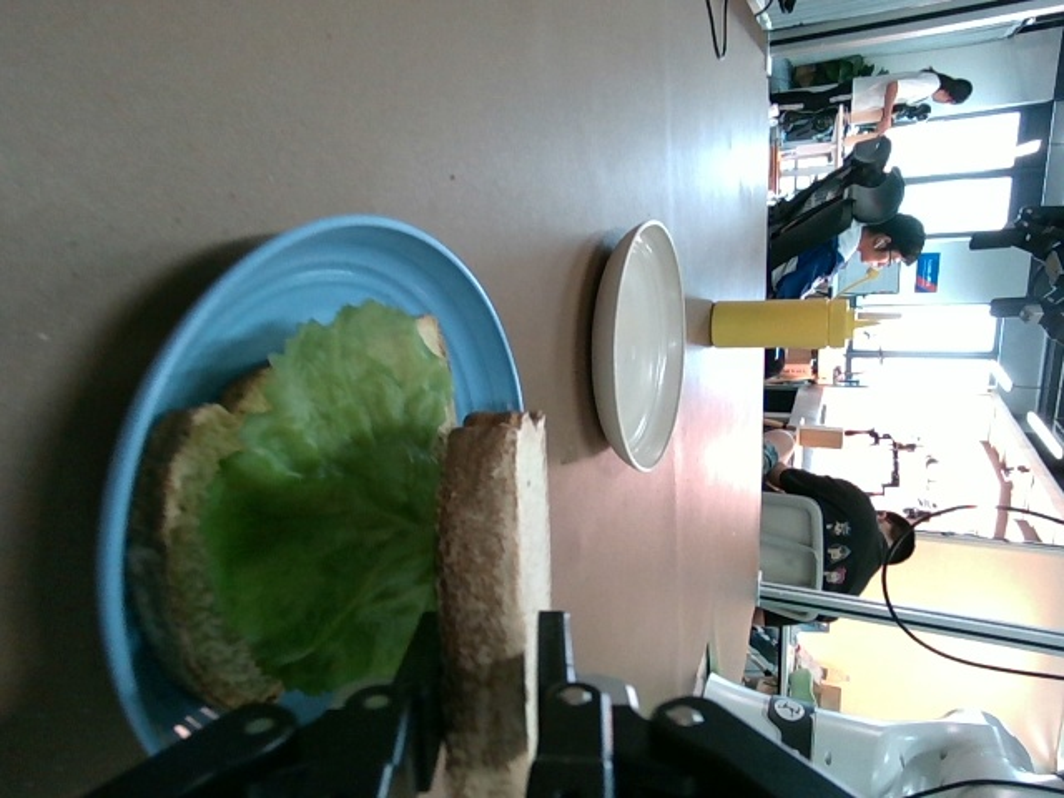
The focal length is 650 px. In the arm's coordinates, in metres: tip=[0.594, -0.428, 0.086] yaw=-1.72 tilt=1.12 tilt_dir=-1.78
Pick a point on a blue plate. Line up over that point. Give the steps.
Blue plate: pixel (330, 265)
Spot straight below the gripper: (389, 623)
Gap right in the image ≈ 0.038 m (as if seen from straight overhead; perspective puts the point's pixel left of the landing spot)
Gap up in the image ≈ 0.102 m
Image right, in the arm's axes = (cos(yaw), sin(yaw)) = (cos(-1.72), sin(-1.72)) = (-0.149, -0.989)
Image up, in the arm's axes = (-sin(yaw), cos(yaw)) = (0.989, -0.149)
Move = gap right * image right + gap up * image up = 0.038 * (-0.149, -0.989) + 0.102 * (0.989, -0.149) = (0.095, -0.053) m
New position = tip + move = (0.594, -0.428) + (0.095, -0.053) = (0.689, -0.481) m
Distance to move = sqrt(0.095^2 + (-0.053)^2) = 0.109 m
Lined up to begin with (within 0.02 m)? 0.109 >= 0.02, so no
